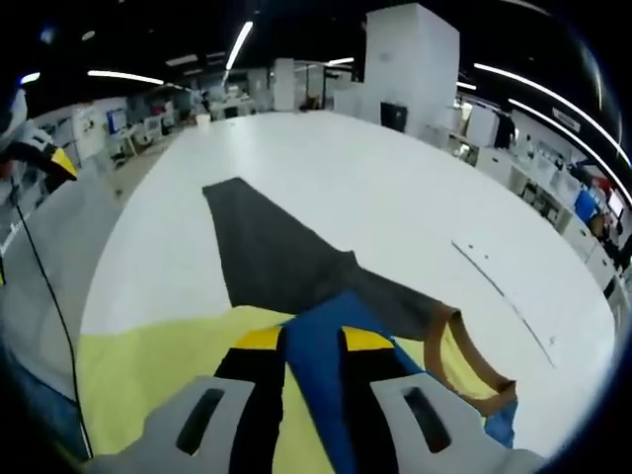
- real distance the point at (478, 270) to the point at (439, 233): 0.091 m.
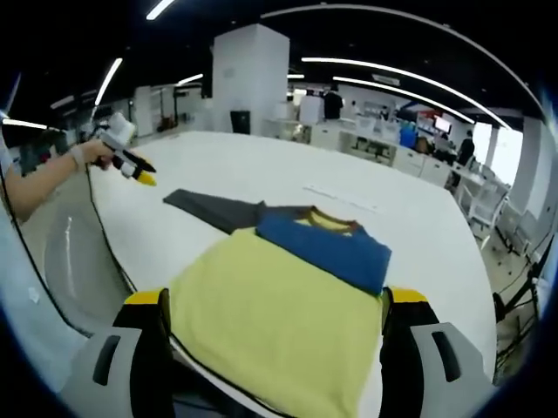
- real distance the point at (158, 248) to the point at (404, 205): 0.783 m.
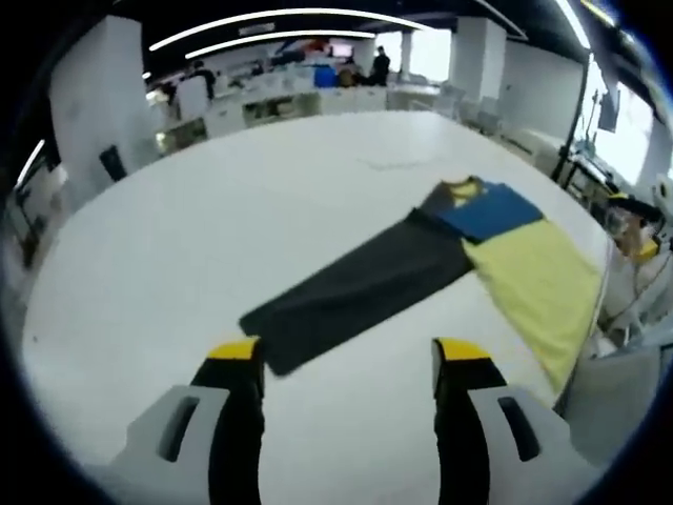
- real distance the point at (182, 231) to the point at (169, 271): 0.102 m.
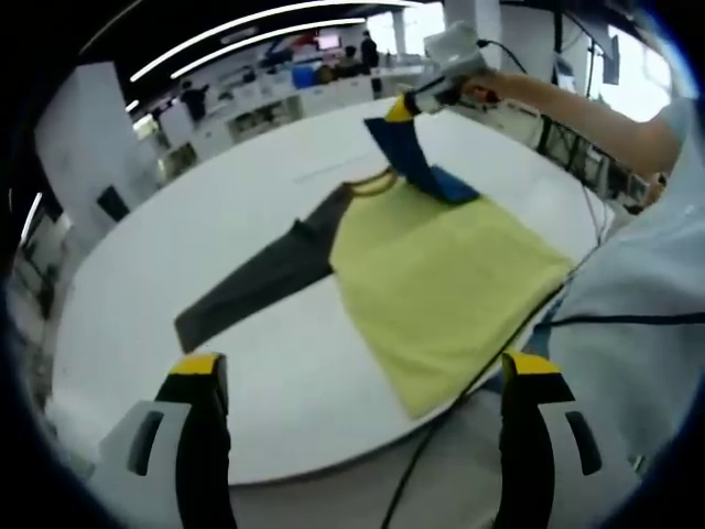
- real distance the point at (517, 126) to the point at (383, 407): 4.073 m.
